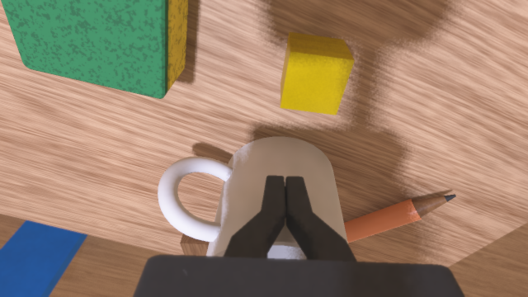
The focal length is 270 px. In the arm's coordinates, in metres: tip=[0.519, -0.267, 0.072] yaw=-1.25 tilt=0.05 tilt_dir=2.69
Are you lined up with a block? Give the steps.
Block: pixel (314, 73)
Going straight down, the gripper lands at: (284, 119)
Offset right in the image ≈ 0.010 m
Offset up in the image ≈ 0.042 m
Image right, in the arm's axes = (cos(yaw), sin(yaw)) = (cos(-1.25), sin(-1.25)) = (0.315, -0.949)
Image up, in the arm's axes = (-sin(yaw), cos(yaw)) = (0.949, 0.315)
Move = offset right × image right + offset up × image up = 0.010 × (0.315, -0.949) + 0.042 × (0.949, 0.315) = (0.043, 0.004) m
Goal = tip + move = (0.519, -0.267) + (0.043, 0.004) = (0.562, -0.263) m
Distance to move = √(0.043² + 0.004²) = 0.043 m
Lined up (within 0.02 m)? 0.043 ≥ 0.02, so no
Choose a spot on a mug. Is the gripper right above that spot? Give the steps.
Mug: pixel (250, 191)
Going straight down, the gripper lands at: (284, 119)
Offset right in the image ≈ -0.016 m
Offset up in the image ≈ -0.018 m
Image right, in the arm's axes = (cos(yaw), sin(yaw)) = (cos(-1.25), sin(-1.25)) = (0.315, -0.949)
Image up, in the arm's axes = (-sin(yaw), cos(yaw)) = (0.949, 0.315)
Move = offset right × image right + offset up × image up = -0.016 × (0.315, -0.949) + (-0.018) × (0.949, 0.315) = (-0.022, 0.010) m
Goal = tip + move = (0.519, -0.267) + (-0.022, 0.010) = (0.497, -0.257) m
Distance to move = √((-0.022)² + 0.010²) = 0.024 m
Lined up (within 0.02 m)? 0.024 ≥ 0.02, so no
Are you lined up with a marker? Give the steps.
Marker: pixel (393, 217)
Going straight down, the gripper lands at: (284, 119)
Offset right in the image ≈ 0.087 m
Offset up in the image ≈ -0.073 m
Image right, in the arm's axes = (cos(yaw), sin(yaw)) = (cos(-1.25), sin(-1.25)) = (0.315, -0.949)
Image up, in the arm's axes = (-sin(yaw), cos(yaw)) = (0.949, 0.315)
Move = offset right × image right + offset up × image up = 0.087 × (0.315, -0.949) + (-0.073) × (0.949, 0.315) = (-0.042, -0.106) m
Goal = tip + move = (0.519, -0.267) + (-0.042, -0.106) = (0.477, -0.373) m
Distance to move = √((-0.042)² + (-0.106)²) = 0.114 m
Lined up (within 0.02 m)? 0.114 ≥ 0.02, so no
